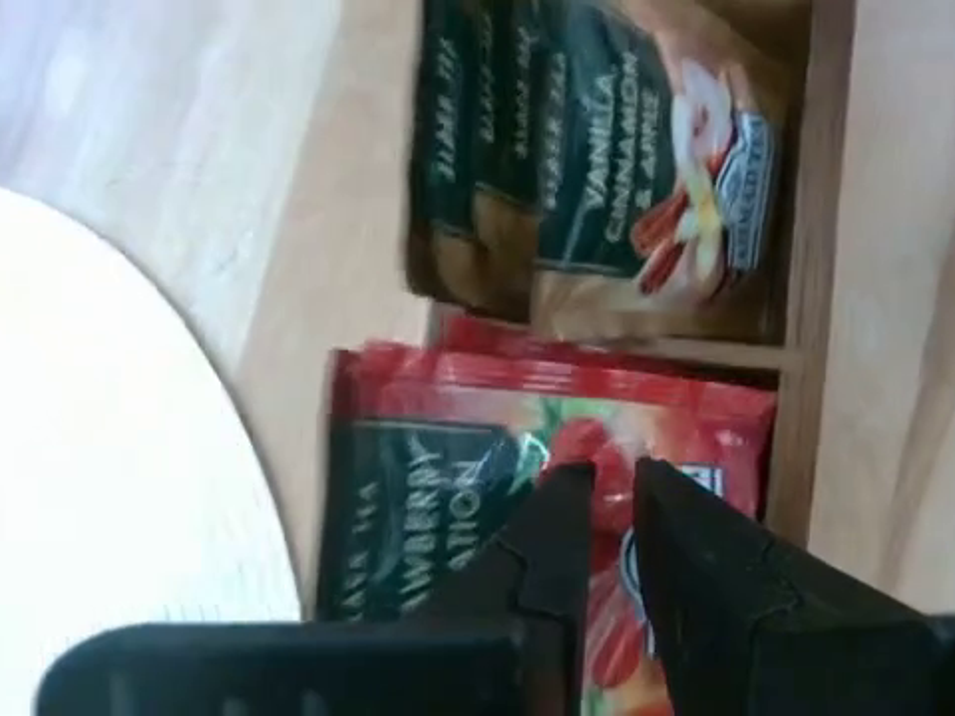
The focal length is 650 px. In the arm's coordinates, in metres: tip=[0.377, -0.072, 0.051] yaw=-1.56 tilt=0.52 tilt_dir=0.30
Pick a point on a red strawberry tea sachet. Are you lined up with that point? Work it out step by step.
Red strawberry tea sachet: at (452, 426)
Going straight down, the gripper lands at: (622, 470)
Offset right in the picture: about -0.023 m
Offset up in the picture: about 0.008 m
Picture right, in the arm's axes = (cos(yaw), sin(yaw)) = (cos(-1.56), sin(-1.56)) = (0.011, -1.000)
Picture up, in the arm's axes = (-sin(yaw), cos(yaw)) = (1.000, 0.011)
Move = offset right * picture right + offset up * picture up = -0.023 * (0.011, -1.000) + 0.008 * (1.000, 0.011) = (0.008, 0.023) m
Target = tip + move = (0.377, -0.072) + (0.008, 0.023) = (0.385, -0.049) m
Length of the move = sqrt(0.008^2 + 0.023^2) = 0.024 m
Lined up (within 0.02 m)? 0.024 >= 0.02, so no
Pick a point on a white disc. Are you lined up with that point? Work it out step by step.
White disc: at (90, 518)
Going straight down, the gripper lands at: (622, 470)
Offset right in the picture: about -0.164 m
Offset up in the picture: about -0.014 m
Picture right, in the arm's axes = (cos(yaw), sin(yaw)) = (cos(-1.56), sin(-1.56)) = (0.011, -1.000)
Picture up, in the arm's axes = (-sin(yaw), cos(yaw)) = (1.000, 0.011)
Move = offset right * picture right + offset up * picture up = -0.164 * (0.011, -1.000) + (-0.014) * (1.000, 0.011) = (-0.016, 0.164) m
Target = tip + move = (0.377, -0.072) + (-0.016, 0.164) = (0.361, 0.092) m
Length of the move = sqrt((-0.016)^2 + 0.164^2) = 0.165 m
Lined up (within 0.02 m)? 0.165 >= 0.02, so no
